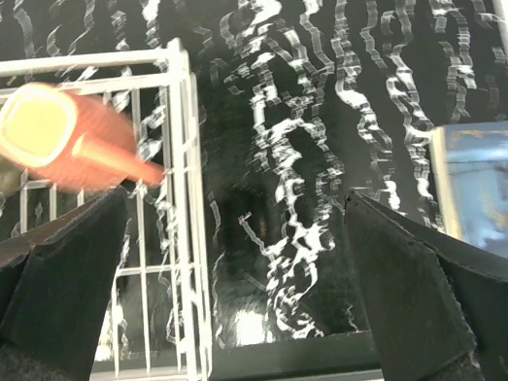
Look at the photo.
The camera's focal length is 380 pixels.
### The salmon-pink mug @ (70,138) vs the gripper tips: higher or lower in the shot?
higher

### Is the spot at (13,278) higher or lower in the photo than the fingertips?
lower

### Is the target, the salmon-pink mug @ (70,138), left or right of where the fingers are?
left

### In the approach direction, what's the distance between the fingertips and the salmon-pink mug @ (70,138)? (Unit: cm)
8.2

